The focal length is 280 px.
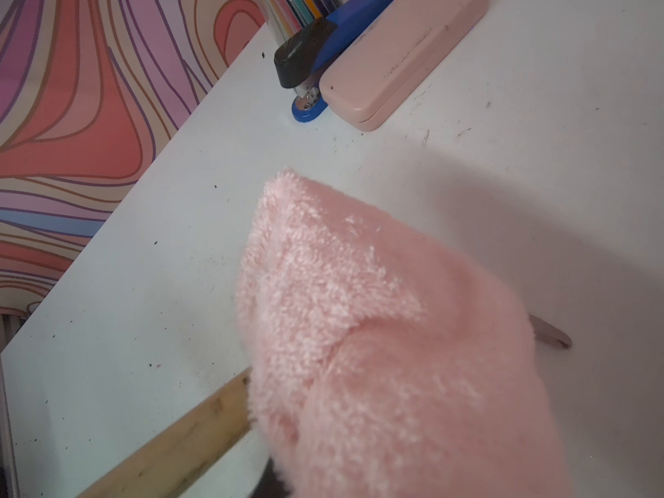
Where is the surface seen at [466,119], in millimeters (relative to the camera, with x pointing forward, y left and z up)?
(233, -112, 100)

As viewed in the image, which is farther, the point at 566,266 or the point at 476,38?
the point at 476,38

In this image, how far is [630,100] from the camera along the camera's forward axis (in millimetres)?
194

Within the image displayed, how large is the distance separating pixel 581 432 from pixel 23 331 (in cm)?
58.1

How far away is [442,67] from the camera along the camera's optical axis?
0.852 feet

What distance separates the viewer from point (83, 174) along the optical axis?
39.0 centimetres

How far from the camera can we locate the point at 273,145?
12.07 inches

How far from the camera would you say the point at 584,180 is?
0.617 feet

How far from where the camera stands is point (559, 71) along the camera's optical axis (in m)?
0.22

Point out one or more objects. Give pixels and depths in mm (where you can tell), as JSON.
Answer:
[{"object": "handle", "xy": [184, 440]}, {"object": "rag", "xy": [375, 345], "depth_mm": 57}]

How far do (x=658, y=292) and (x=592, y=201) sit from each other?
5.9cm

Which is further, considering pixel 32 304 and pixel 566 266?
pixel 32 304

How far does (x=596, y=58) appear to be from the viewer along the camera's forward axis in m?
0.21

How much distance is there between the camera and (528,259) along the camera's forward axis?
184mm

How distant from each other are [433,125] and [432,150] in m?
0.02

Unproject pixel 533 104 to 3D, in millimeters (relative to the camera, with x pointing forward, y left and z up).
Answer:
(217, -156, 104)

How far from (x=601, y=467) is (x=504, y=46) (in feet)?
0.94

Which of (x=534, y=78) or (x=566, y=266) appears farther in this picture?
(x=534, y=78)
